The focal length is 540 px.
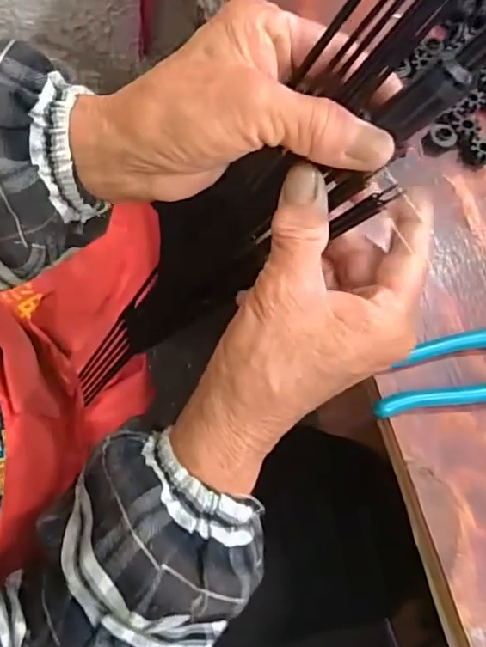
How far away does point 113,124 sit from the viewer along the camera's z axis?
0.214 meters

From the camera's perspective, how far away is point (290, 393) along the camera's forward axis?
0.774 feet

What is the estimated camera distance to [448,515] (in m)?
0.330

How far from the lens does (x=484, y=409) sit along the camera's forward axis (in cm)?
35.2

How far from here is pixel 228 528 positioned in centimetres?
24.8

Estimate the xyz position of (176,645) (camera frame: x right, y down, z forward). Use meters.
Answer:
(-0.035, 0.140, 0.257)

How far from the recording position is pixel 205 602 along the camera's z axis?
0.223 m

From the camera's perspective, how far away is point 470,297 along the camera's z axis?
373 millimetres

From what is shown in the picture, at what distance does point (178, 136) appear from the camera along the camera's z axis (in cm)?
20.6

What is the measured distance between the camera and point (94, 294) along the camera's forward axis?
51.0 centimetres
